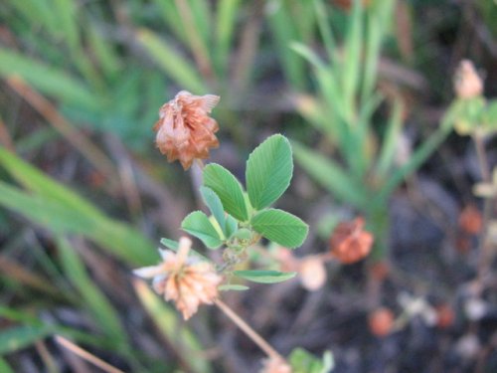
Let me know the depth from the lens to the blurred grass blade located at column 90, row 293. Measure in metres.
0.259 metres
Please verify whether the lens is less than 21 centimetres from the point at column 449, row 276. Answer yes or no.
no
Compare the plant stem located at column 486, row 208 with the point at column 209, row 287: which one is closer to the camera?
the point at column 209, row 287
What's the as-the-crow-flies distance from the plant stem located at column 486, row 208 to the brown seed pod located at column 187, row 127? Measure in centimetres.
9.2 centimetres
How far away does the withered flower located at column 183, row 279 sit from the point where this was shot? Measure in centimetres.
16.1 centimetres
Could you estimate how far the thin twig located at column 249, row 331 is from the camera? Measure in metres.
0.189 metres
